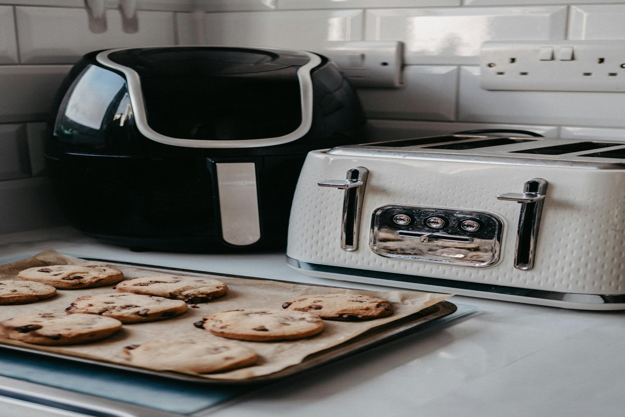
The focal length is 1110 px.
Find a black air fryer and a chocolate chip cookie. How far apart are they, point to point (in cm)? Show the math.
Black air fryer: at (193, 144), depth ≈ 96.0 cm
Chocolate chip cookie: at (190, 355), depth ≈ 69.8 cm
Offset across the image ≈ 15.0 cm
Depth offset = 96.0 - 69.8 = 26.2 cm
Distance = √(offset across the image² + depth offset²) = √(15.0² + 26.2²) = 30.2 cm
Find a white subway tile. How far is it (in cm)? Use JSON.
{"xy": [461, 30], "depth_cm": 110.8}
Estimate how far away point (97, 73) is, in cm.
99.3
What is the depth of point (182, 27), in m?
1.284
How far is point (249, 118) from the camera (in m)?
0.971
